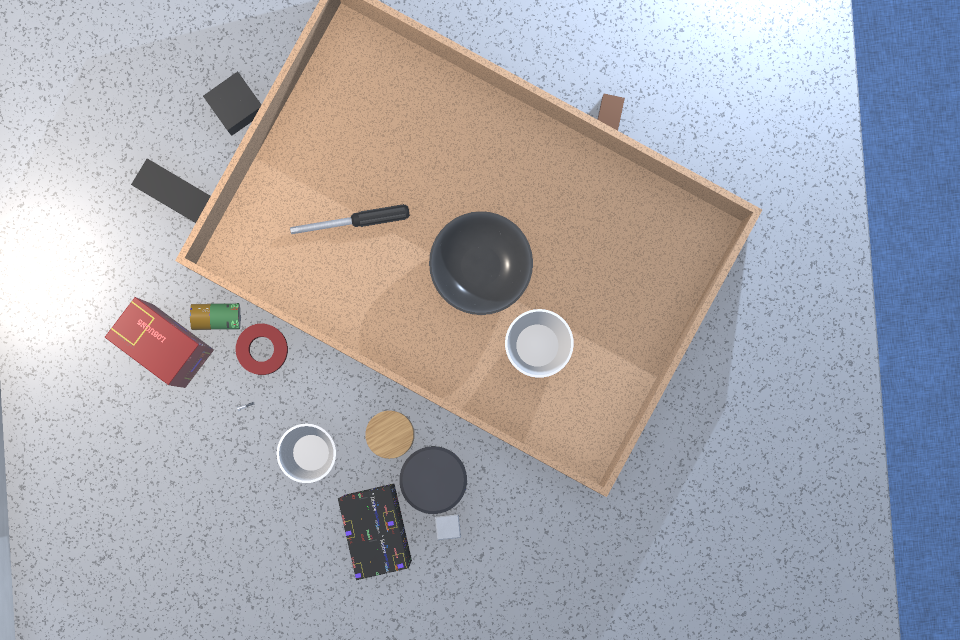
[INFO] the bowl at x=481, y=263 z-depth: 2.93 m
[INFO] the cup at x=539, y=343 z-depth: 2.92 m
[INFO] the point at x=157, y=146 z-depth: 2.94 m
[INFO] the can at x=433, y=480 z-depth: 2.88 m
